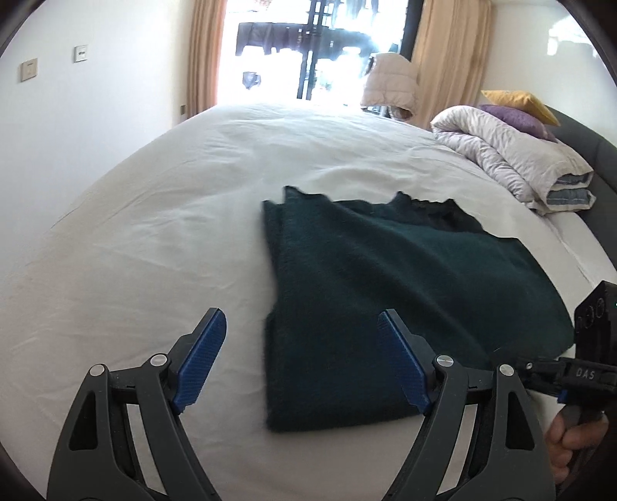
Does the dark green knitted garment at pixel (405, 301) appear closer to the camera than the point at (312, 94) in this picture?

Yes.

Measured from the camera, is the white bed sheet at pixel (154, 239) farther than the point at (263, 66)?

No.

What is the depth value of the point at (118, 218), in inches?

9.6 in.

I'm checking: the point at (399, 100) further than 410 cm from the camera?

No.

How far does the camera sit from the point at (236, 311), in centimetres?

Approximately 19.0 cm.

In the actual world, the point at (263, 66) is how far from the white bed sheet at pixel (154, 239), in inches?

I'd say 117.8 in.

